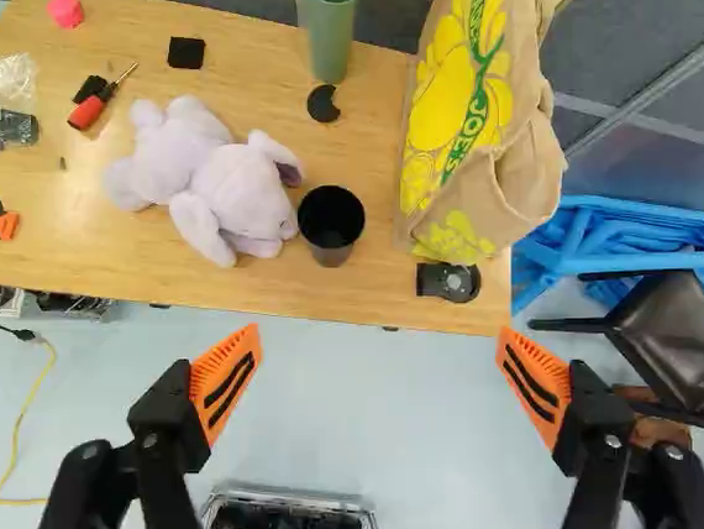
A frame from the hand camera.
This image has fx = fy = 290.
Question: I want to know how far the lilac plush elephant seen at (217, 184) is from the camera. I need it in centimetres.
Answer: 38.0 cm.

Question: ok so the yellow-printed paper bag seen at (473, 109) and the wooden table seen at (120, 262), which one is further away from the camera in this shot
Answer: The wooden table.

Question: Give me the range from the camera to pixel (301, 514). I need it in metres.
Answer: 0.988 m.

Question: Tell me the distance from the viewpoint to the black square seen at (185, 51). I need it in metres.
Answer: 0.597 m.

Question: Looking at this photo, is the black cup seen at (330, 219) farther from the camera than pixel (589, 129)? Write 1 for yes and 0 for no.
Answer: 0

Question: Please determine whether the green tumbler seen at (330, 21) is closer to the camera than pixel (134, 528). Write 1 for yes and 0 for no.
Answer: 1

